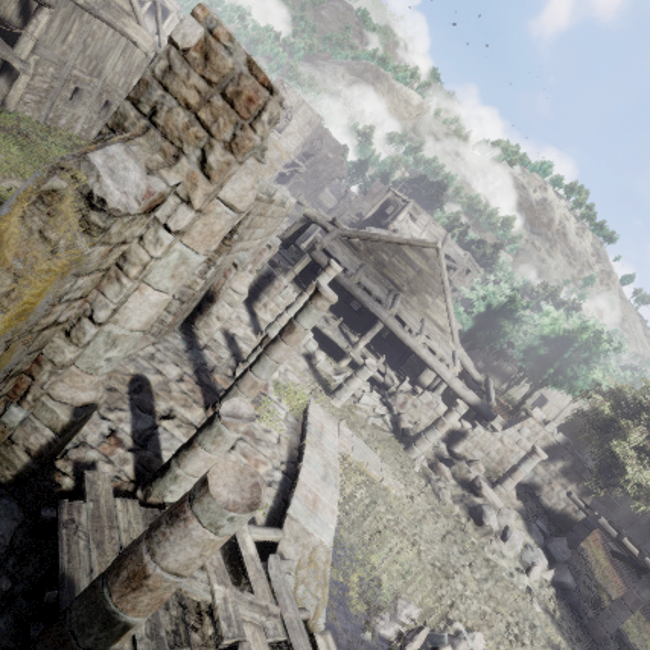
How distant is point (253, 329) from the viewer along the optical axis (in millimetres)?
18456

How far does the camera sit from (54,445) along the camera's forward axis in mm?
6200

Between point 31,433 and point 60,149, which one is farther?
point 60,149

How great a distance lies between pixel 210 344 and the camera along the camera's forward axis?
14.6 metres

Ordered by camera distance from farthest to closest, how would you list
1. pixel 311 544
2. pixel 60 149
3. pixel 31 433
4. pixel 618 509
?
pixel 618 509, pixel 60 149, pixel 311 544, pixel 31 433

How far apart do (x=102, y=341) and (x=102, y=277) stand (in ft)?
2.98

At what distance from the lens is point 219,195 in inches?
215

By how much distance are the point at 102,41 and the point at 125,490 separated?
69.7 feet

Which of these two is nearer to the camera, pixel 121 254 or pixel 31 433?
pixel 121 254

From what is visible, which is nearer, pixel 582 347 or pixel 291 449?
pixel 291 449

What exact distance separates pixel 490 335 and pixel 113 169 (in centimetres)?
3303

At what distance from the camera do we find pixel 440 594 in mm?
12879

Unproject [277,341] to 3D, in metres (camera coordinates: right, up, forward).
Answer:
(-1.03, -0.34, 10.63)

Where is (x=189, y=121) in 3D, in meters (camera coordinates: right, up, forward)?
(-1.41, 2.14, 4.99)

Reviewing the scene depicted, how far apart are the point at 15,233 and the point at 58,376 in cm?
230

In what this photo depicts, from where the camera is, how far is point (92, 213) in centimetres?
428

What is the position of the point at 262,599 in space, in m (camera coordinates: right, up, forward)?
(-0.92, -4.02, 7.32)

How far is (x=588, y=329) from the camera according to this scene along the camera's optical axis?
3212 centimetres

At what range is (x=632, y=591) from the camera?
51.2ft

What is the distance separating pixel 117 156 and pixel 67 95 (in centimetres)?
2126

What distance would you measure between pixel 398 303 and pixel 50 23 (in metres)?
18.2

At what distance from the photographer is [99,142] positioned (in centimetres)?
510

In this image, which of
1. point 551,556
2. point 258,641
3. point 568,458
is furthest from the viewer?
point 568,458
